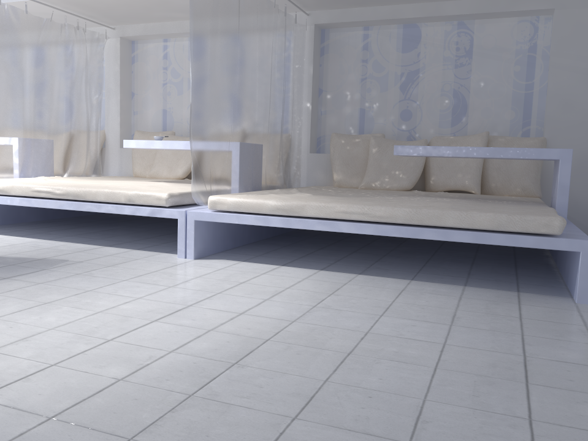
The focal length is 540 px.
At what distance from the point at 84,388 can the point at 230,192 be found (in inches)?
98.7

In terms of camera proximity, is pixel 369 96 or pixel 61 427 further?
pixel 369 96

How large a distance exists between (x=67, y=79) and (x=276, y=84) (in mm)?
2210

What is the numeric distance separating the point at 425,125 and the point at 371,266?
2.09 meters

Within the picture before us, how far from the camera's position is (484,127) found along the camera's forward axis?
475 cm

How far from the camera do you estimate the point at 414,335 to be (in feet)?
6.60

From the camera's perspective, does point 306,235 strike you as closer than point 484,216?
No

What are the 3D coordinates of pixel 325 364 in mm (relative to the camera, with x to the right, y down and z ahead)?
(97, 445, 1689)

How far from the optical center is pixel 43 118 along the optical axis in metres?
5.03

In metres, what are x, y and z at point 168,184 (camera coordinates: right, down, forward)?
(-0.98, -0.28, 4.21)

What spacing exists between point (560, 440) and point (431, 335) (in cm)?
76

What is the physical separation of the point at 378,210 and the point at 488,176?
1.93m

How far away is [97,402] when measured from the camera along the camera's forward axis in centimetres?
137

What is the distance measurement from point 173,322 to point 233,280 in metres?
0.76

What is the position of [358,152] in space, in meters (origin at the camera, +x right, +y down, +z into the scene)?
(0.58, -0.61, 4.88)

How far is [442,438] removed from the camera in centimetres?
125

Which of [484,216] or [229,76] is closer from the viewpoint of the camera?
[484,216]

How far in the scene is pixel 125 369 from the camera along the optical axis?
5.20 feet

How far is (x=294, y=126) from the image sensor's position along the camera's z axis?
16.1 feet

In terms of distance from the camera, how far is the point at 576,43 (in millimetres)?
4267

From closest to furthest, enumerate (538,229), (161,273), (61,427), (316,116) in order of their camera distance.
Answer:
(61,427) < (538,229) < (161,273) < (316,116)

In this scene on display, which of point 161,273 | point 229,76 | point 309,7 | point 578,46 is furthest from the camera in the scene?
point 309,7

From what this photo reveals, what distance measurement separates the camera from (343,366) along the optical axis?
167 centimetres
